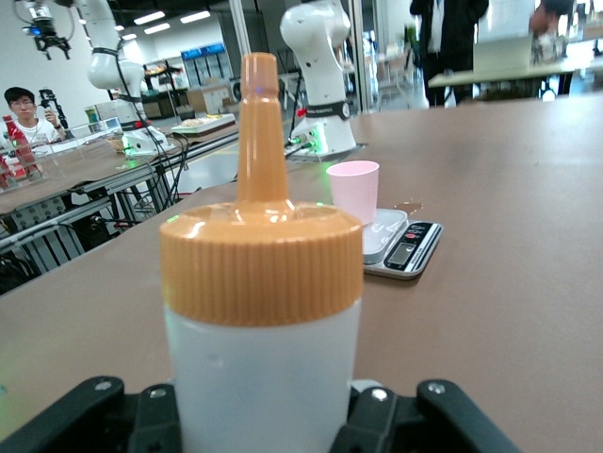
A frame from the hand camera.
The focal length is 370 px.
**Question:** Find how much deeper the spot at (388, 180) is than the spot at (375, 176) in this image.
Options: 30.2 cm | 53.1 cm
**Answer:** 30.2 cm

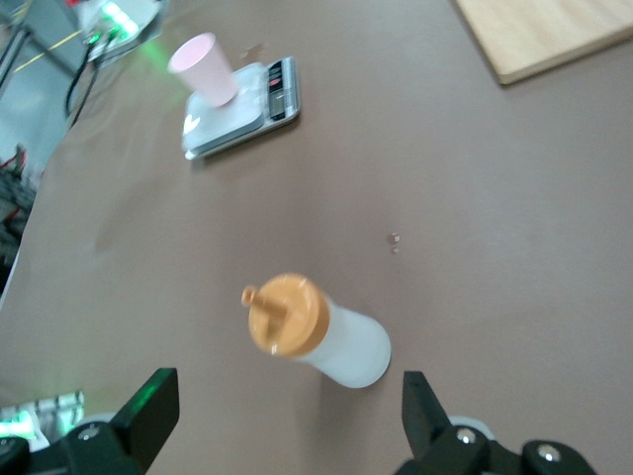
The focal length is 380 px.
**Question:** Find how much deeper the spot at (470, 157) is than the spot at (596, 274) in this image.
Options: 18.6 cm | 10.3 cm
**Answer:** 10.3 cm

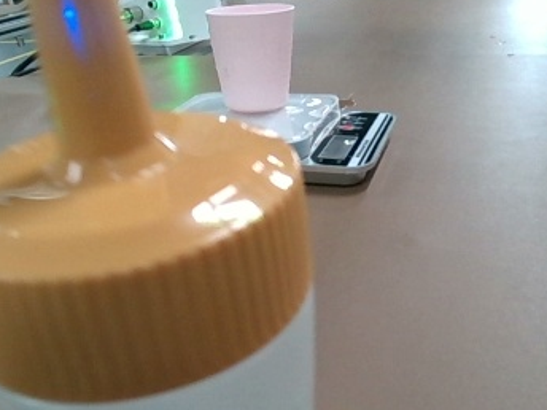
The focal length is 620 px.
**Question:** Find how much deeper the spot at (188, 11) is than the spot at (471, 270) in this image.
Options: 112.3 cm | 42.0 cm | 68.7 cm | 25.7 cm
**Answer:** 68.7 cm

